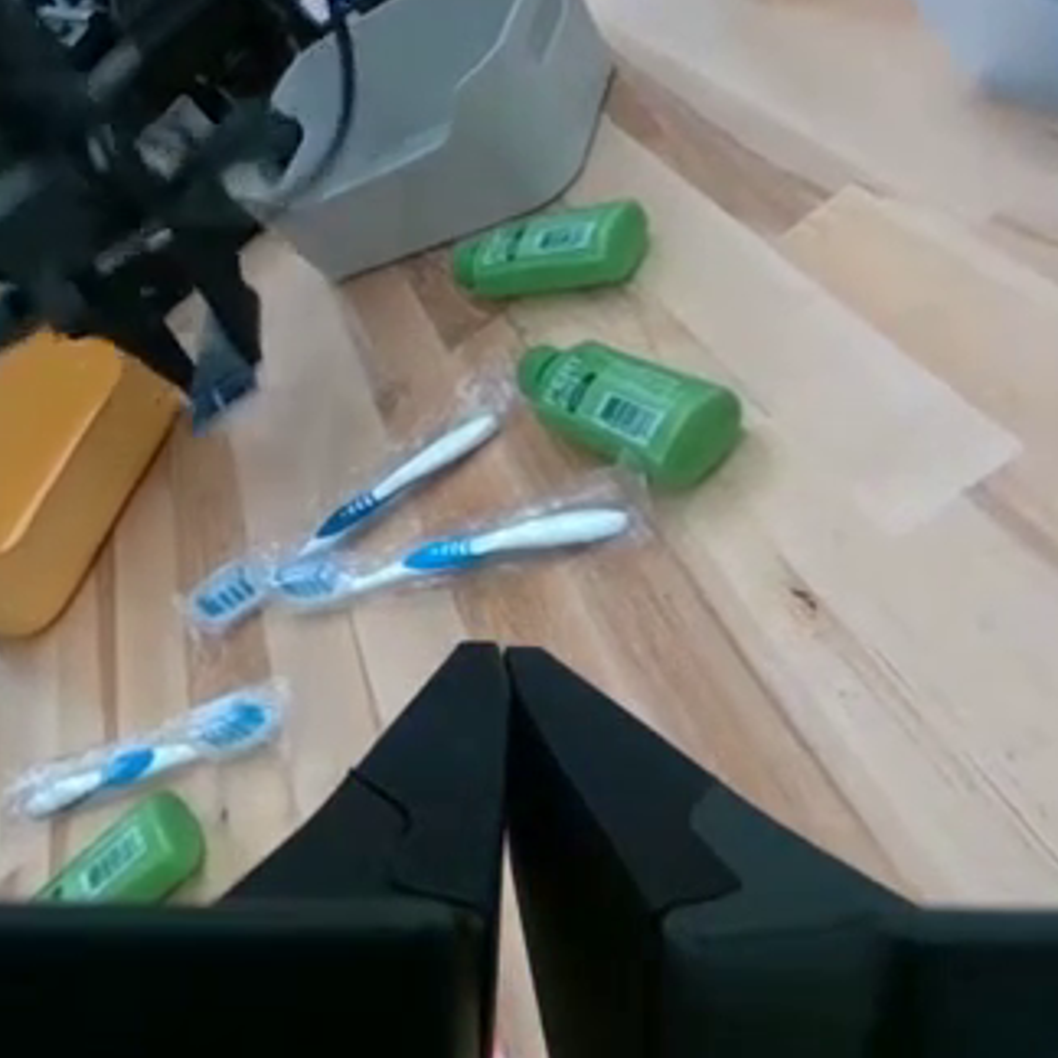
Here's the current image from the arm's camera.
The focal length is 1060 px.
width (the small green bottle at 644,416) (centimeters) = 3.6
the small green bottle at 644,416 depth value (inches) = 14.1
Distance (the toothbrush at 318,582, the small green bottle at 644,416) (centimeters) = 15.9
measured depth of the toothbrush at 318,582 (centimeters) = 44.6
